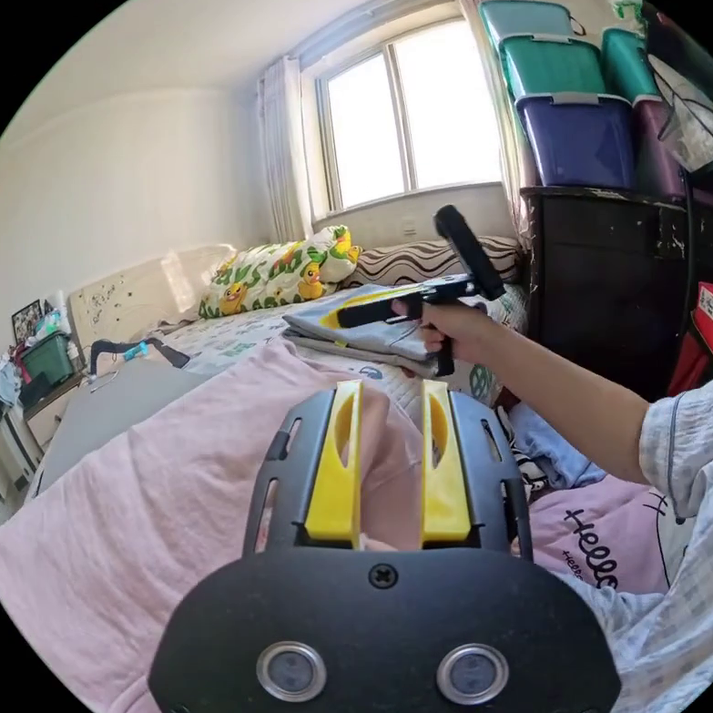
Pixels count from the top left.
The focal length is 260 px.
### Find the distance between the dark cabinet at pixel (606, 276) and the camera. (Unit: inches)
23.7

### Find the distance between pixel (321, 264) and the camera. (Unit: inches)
61.5

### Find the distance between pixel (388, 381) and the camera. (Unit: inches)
16.9

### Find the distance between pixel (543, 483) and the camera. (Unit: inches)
18.2

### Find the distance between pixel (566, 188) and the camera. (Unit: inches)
22.5

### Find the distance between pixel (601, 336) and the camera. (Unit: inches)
26.1

